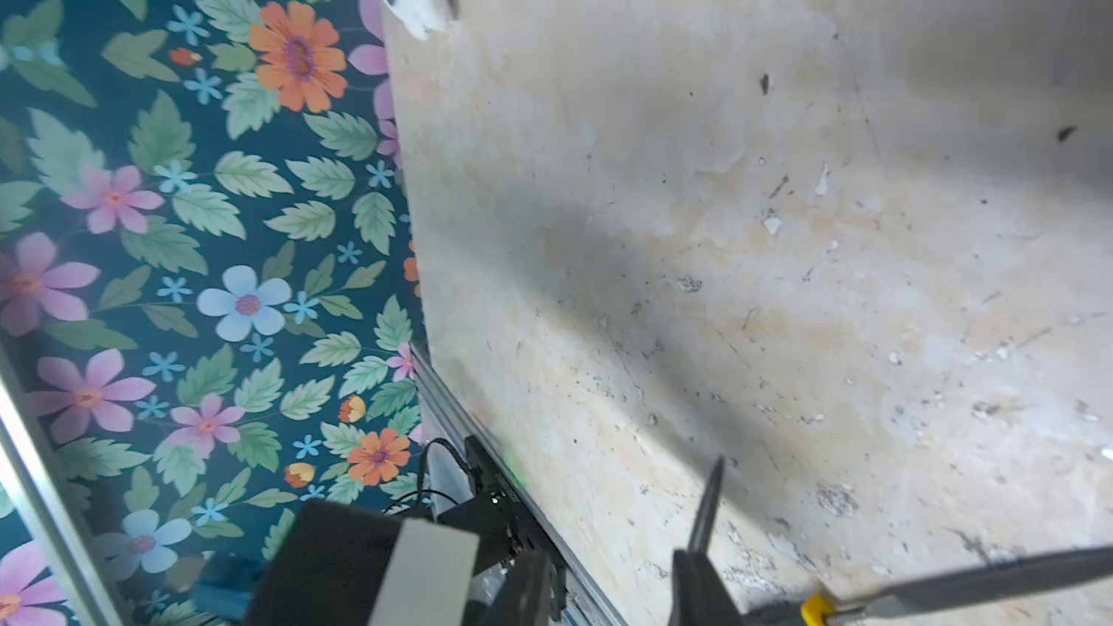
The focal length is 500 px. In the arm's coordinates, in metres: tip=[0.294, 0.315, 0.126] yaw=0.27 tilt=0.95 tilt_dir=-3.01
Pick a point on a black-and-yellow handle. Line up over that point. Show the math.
Black-and-yellow handle: pixel (788, 624)
Spot straight below the gripper: (898, 389)
Error right in the image ~ -0.018 m
Error up in the image ~ -0.111 m
Image right, in the arm's axes = (cos(yaw), sin(yaw)) = (cos(0.27), sin(0.27)) = (0.964, 0.267)
Image up, in the arm's axes = (-sin(yaw), cos(yaw)) = (-0.267, 0.964)
Move = error right * image right + error up * image up = -0.018 * (0.964, 0.267) + (-0.111) * (-0.267, 0.964) = (0.012, -0.112) m
Target = tip + move = (0.294, 0.315) + (0.012, -0.112) = (0.306, 0.203) m
Length of the move = sqrt(0.012**2 + (-0.112)**2) = 0.113 m
Lined up before the move (within 0.02 m)? 0.113 >= 0.02, so no
